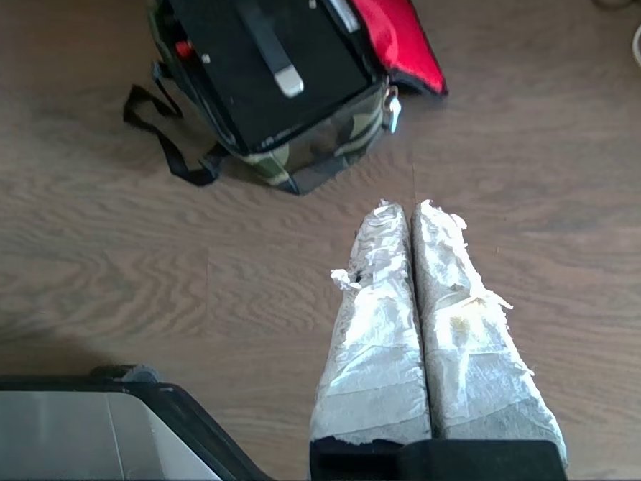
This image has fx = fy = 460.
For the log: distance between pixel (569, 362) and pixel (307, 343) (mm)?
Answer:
Approximately 352 millimetres.
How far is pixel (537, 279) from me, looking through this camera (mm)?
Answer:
Approximately 606 millimetres.
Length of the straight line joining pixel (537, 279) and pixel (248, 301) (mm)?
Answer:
Approximately 403 millimetres.
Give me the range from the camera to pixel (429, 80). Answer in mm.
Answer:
Approximately 618 millimetres.
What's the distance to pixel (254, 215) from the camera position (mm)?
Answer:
Approximately 688 millimetres.
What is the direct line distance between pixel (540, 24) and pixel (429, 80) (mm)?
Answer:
Approximately 234 millimetres.
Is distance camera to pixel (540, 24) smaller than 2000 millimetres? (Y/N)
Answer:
Y.
